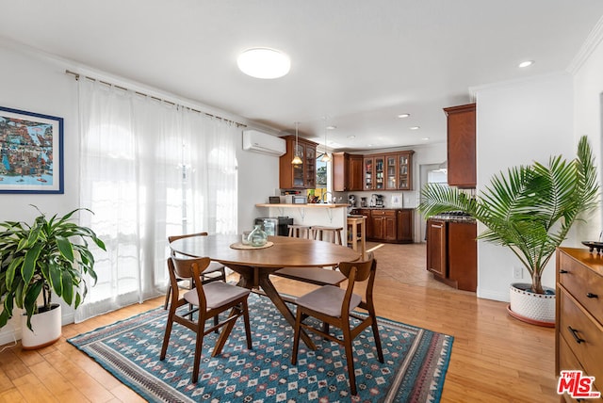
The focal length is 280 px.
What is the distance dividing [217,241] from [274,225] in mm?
1820

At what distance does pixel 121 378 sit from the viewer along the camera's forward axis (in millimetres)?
1764

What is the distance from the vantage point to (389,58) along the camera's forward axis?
2.47m

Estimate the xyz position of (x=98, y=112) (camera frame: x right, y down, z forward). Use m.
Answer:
(-1.98, -0.87, 2.70)

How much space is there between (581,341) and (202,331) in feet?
6.49

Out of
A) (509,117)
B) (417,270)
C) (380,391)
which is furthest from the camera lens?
(417,270)

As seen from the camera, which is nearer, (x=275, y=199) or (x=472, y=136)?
(x=472, y=136)

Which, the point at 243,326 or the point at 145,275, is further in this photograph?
the point at 145,275

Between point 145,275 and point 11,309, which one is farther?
point 145,275

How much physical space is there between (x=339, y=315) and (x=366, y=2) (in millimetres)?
1968

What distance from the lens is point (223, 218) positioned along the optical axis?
4.01 meters

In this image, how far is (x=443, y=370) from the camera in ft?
6.00

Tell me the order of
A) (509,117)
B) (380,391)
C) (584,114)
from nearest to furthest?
(380,391), (584,114), (509,117)

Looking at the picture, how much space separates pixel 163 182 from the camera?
3234mm

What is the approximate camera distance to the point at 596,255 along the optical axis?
1385 mm

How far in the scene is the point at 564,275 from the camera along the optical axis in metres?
1.49

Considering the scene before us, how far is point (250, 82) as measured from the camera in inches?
118

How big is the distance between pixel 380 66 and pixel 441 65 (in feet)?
1.86

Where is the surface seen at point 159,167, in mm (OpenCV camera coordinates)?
(-1637, -397, 3203)

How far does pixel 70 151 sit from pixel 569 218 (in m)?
4.49

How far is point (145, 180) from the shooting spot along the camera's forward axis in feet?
10.1

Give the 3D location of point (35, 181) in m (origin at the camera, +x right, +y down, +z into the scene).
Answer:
(-2.25, -0.17, 2.35)

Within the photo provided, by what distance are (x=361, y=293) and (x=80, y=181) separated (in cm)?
311
